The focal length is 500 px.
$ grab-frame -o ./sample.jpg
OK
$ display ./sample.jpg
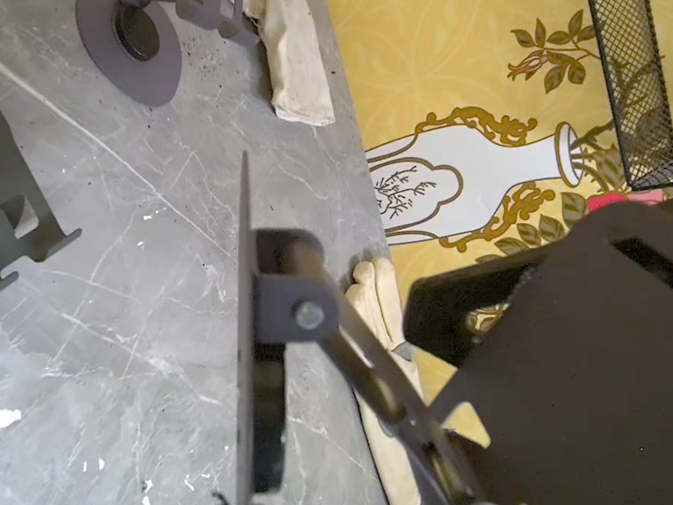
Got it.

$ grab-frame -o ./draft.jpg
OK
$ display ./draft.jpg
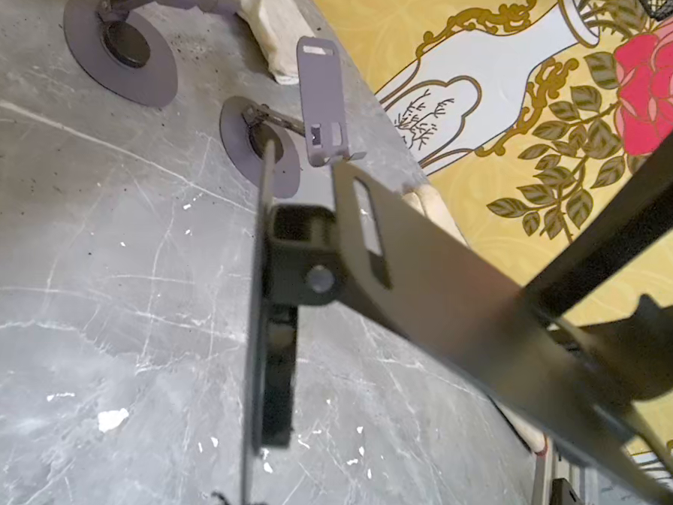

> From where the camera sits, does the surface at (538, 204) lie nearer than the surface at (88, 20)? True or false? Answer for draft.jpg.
false
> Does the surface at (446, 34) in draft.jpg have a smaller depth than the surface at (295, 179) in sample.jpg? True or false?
false
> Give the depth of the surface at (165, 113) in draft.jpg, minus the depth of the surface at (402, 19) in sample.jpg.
-30.7 cm
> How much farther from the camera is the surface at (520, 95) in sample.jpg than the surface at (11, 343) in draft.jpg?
42.4 cm
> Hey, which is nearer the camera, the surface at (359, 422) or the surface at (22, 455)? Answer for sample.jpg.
the surface at (22, 455)
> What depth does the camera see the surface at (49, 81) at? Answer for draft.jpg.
~25.5 cm
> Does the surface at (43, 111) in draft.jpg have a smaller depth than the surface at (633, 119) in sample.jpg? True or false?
true
